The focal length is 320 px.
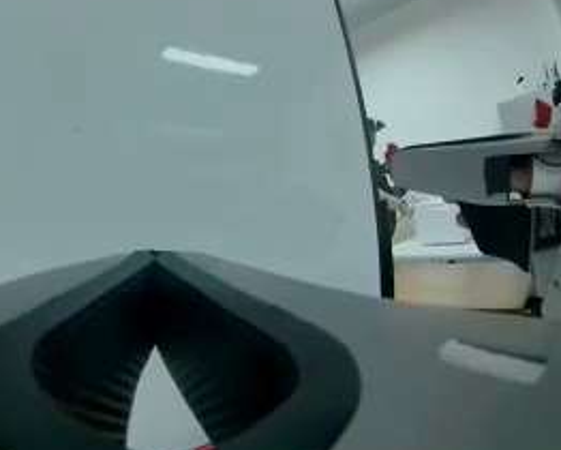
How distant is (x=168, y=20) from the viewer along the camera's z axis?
37.4 centimetres

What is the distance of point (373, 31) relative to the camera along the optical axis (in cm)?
365.8

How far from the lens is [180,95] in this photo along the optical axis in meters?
0.40

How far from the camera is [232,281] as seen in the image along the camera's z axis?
0.327 feet

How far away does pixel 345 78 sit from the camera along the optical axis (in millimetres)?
690

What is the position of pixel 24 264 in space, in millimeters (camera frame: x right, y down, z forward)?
(-247, 60, 272)

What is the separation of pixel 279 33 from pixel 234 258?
0.41 metres

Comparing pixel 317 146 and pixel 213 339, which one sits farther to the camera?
pixel 317 146

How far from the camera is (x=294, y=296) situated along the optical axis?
3.77 inches

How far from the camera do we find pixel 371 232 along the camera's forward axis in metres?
0.72

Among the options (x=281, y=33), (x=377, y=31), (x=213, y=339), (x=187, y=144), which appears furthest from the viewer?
(x=377, y=31)

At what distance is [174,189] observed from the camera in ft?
1.29

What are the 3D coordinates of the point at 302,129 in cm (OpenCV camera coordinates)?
(4.5, -16.3, 57.4)

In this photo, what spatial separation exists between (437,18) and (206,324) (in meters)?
4.18

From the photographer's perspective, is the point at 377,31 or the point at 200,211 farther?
the point at 377,31

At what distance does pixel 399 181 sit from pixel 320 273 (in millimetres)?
386

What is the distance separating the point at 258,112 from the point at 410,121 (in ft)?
12.02

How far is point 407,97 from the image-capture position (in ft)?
11.98

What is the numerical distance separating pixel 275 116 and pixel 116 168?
28.5cm

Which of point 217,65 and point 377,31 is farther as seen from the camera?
point 377,31

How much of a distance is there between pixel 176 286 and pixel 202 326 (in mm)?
15

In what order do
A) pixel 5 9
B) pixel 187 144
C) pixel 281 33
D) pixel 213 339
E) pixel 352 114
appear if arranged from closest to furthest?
pixel 213 339 → pixel 5 9 → pixel 187 144 → pixel 281 33 → pixel 352 114

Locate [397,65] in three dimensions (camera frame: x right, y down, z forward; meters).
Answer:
(1.464, -1.718, 3.616)
